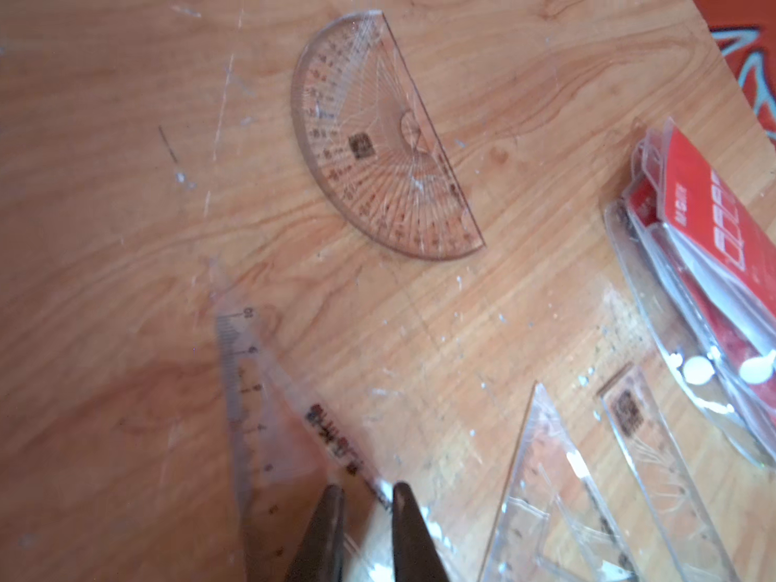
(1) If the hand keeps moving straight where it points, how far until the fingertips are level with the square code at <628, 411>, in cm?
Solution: 5.2 cm
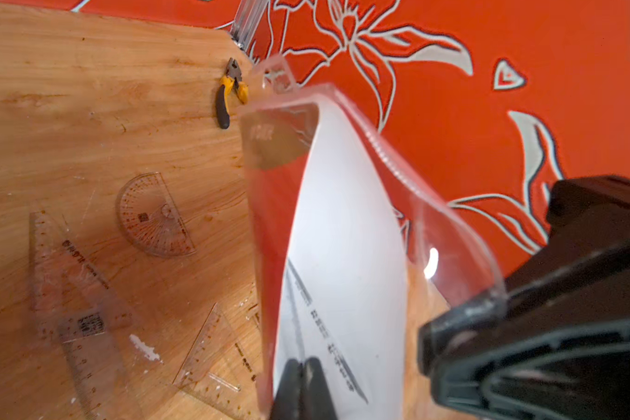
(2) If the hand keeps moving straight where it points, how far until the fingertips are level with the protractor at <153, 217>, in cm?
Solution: 21.0 cm
